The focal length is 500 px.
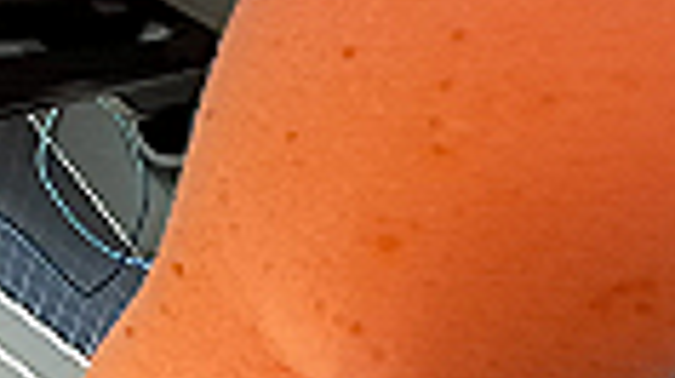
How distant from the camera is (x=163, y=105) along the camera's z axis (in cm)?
41.6

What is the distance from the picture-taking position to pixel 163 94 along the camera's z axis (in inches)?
16.08

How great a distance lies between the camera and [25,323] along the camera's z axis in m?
1.047

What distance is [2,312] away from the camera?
1038mm

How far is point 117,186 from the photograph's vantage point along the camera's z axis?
0.504 m

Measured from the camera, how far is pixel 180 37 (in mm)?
291

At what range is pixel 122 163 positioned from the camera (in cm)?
49.4

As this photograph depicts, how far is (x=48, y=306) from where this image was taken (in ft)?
3.288

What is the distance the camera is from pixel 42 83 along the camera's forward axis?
196 millimetres
